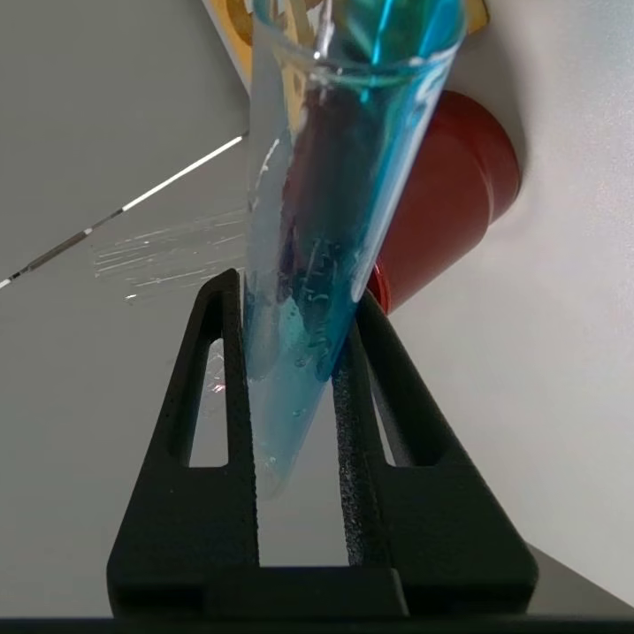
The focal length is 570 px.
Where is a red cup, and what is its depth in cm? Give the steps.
Pixel: (464, 179)
Edge pixels: (419, 289), (491, 114)
Size in pixels = sqrt((491 - 419)^2 + (289 - 114)^2) = 189 px
Actual size: about 8.1 cm
Depth = focal length * actual size / size in pixels = 570 * 8.1 / 189 = 24.4 cm
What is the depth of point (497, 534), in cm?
7.0
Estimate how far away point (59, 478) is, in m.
0.414
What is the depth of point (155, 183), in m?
0.409
